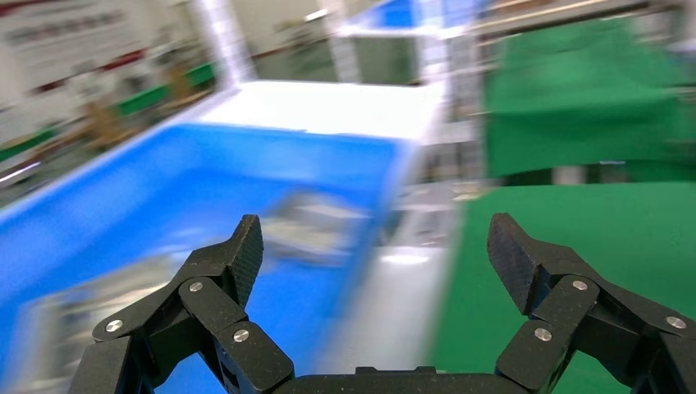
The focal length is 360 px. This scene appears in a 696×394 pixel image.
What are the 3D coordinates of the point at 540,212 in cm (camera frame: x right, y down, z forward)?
(39.4, 2.2, 73.0)

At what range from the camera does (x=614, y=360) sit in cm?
9.9

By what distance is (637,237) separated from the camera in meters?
0.615

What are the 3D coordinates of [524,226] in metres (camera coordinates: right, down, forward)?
(0.349, 0.049, 0.708)

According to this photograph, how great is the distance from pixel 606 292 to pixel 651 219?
0.720m

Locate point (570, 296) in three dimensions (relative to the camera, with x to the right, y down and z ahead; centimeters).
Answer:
(6.1, 2.6, 9.8)

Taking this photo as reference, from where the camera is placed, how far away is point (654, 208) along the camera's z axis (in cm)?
66.2

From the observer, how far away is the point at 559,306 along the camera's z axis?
9.5cm

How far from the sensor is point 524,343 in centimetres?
8.3

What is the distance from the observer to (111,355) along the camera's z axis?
0.082 m

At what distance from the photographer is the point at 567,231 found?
67.0 centimetres

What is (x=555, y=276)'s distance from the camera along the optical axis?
0.110 meters

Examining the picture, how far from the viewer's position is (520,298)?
12.8 centimetres

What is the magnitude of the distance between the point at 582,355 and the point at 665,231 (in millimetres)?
309

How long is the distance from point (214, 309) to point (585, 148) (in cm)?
132.7
